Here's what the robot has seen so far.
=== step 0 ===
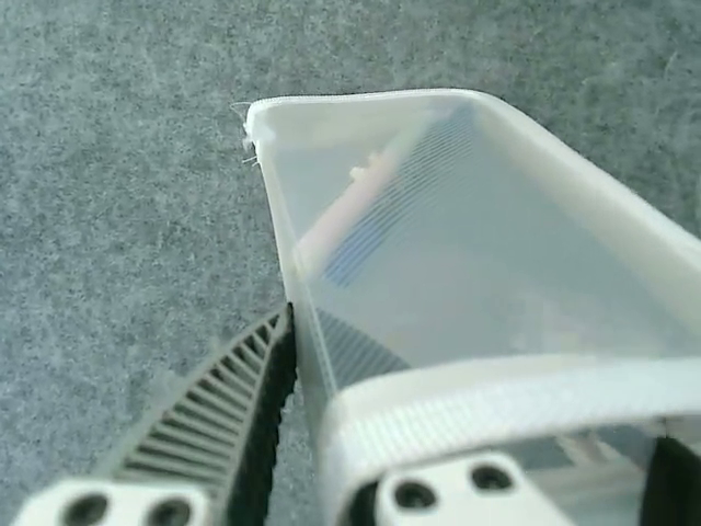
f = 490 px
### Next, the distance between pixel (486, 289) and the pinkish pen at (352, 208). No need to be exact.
70mm

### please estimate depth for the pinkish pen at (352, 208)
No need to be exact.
226mm

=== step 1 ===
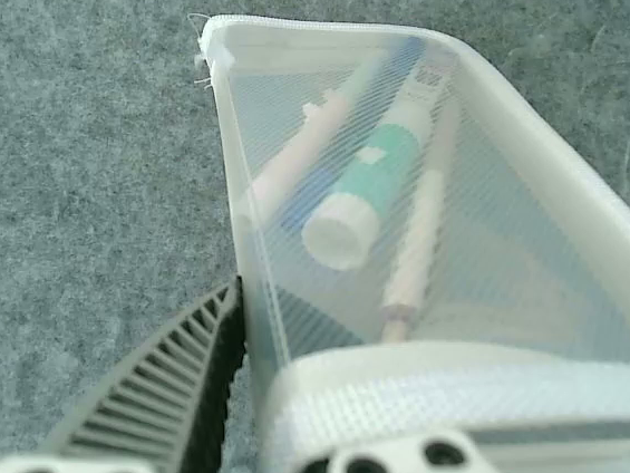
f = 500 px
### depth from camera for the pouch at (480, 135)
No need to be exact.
206mm

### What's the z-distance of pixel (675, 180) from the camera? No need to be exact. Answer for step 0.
243mm

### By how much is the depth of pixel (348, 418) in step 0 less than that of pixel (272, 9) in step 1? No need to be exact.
149mm

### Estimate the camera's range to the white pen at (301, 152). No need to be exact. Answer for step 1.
192mm

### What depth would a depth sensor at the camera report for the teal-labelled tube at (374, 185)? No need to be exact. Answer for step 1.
188mm

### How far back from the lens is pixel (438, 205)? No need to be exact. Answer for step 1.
190mm

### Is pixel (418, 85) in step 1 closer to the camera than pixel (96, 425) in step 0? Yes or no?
Yes

